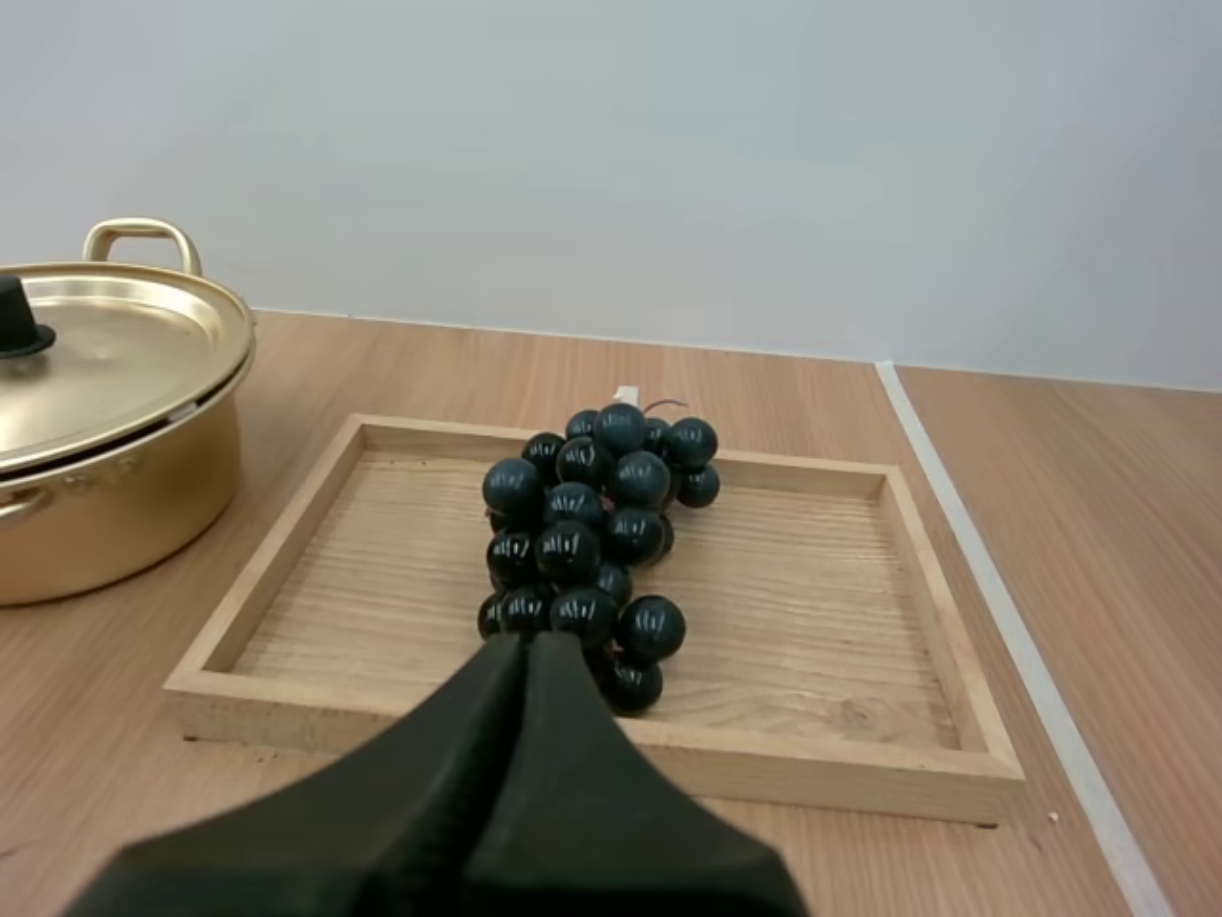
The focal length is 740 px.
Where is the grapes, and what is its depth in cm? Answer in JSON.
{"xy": [573, 549], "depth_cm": 23.3}
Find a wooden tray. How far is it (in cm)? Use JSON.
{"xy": [802, 642], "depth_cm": 27.5}
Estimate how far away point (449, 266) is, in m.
0.463
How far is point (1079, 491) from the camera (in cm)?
37.9
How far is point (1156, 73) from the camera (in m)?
0.377
